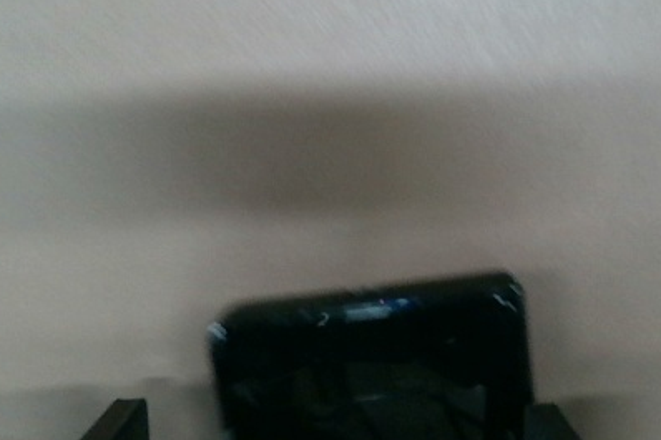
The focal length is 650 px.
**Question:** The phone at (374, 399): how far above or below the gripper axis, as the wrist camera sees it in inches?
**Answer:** up: 0.5 in

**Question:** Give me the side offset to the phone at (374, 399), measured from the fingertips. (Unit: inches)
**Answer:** right: 0.4 in

